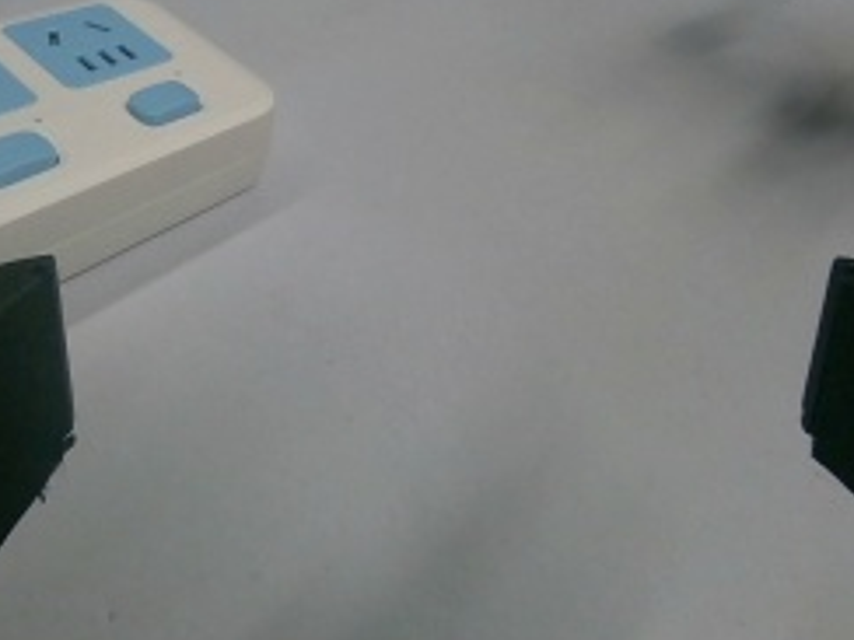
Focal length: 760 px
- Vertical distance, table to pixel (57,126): 29 mm
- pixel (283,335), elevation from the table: 0 mm
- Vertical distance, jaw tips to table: 72 mm
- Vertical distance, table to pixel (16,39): 29 mm
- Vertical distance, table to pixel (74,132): 29 mm
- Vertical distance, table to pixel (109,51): 29 mm
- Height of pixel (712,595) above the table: 0 mm
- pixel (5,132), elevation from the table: 29 mm
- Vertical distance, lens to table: 151 mm
